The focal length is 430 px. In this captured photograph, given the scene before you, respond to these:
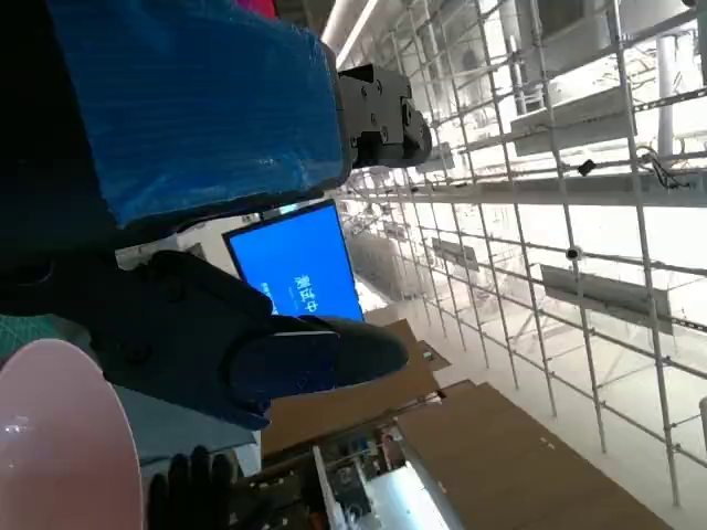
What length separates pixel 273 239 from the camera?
132.8 centimetres

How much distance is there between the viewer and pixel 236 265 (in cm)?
131.1

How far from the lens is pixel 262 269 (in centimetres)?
133.2
